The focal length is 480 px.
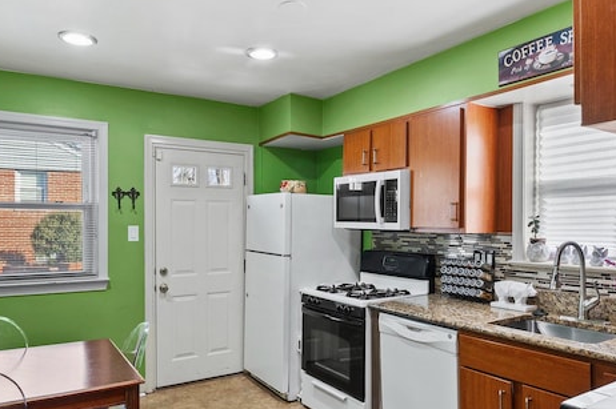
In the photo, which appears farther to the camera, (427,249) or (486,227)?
(427,249)

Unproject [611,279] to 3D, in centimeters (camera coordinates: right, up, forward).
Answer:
(153, -38, 234)

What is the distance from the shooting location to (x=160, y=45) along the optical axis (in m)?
2.95

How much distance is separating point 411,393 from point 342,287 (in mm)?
1129

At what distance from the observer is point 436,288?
326cm

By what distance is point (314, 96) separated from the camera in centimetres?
402

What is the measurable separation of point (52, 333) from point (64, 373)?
1528mm

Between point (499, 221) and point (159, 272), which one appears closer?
point (499, 221)

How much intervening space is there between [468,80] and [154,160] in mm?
2508

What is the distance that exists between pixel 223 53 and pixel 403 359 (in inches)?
84.9

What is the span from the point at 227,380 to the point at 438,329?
2.32 metres

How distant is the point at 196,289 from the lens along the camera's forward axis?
13.4ft

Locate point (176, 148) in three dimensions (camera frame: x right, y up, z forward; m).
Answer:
(-1.09, 0.46, 4.05)

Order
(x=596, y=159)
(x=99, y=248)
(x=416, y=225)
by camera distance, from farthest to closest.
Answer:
(x=99, y=248) → (x=416, y=225) → (x=596, y=159)

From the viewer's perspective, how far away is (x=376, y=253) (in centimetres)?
371

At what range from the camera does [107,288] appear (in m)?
3.72

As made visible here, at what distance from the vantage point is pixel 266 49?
3001 mm

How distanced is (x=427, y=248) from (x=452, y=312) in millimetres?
883

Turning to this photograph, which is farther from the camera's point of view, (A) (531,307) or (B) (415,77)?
(B) (415,77)

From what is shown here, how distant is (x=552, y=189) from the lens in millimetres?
2762

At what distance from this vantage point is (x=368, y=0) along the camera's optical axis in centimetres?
234

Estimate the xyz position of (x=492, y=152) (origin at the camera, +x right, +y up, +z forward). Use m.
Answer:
(1.14, 0.32, 2.92)

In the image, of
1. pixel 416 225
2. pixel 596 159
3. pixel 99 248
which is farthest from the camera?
pixel 99 248
